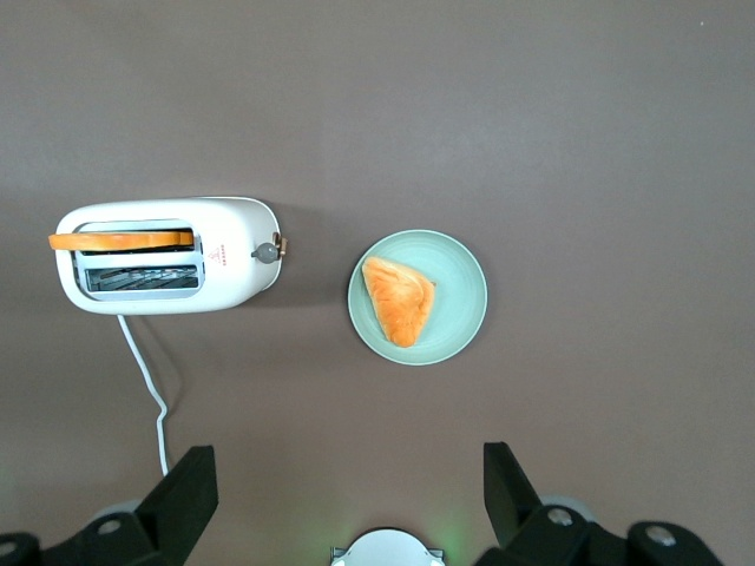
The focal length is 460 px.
Input: how far to the toaster button seen at column 269, row 250 from gripper tips in each direction
In centimetres, please.
Output: 12.3 to the left; 4.4 up; 38.0 forward
